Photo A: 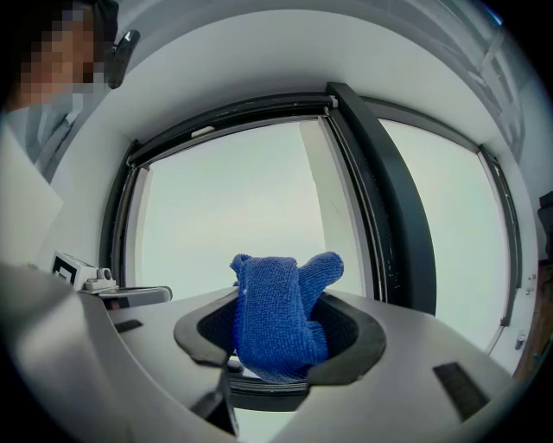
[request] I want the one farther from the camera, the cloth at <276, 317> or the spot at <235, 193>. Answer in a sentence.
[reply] The spot at <235, 193> lies farther out.
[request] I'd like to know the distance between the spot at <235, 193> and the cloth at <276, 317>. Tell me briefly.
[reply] approx 36.2cm
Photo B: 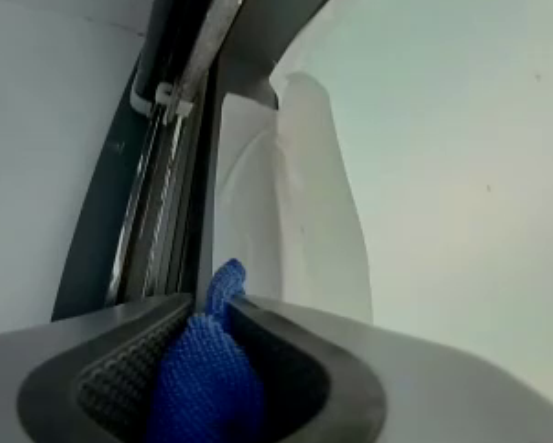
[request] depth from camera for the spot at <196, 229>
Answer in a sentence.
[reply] It's roughly 14.8cm from the lens.
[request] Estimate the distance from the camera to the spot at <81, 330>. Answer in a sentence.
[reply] The camera is 6.8cm from the spot at <81, 330>.
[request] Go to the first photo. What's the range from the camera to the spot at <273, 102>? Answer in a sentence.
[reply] Its depth is about 30.8cm.
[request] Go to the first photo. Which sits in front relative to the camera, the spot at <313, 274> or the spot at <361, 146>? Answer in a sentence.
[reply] The nearer one is the spot at <313, 274>.
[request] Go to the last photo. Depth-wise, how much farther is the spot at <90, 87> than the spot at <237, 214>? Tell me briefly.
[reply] About 4.6cm further away.
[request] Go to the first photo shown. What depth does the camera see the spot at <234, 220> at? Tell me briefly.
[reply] Roughly 35.8cm from the viewpoint.
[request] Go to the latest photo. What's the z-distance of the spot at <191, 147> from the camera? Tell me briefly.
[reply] Depth: 16.1cm.
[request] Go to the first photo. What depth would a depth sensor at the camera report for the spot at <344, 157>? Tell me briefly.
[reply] 30.5cm.
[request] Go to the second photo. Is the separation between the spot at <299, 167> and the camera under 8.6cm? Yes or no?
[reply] No
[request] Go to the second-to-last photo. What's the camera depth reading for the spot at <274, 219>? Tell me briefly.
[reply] Maybe 34.7cm.
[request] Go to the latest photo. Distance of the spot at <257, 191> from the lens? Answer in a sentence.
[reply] Its depth is about 17.2cm.
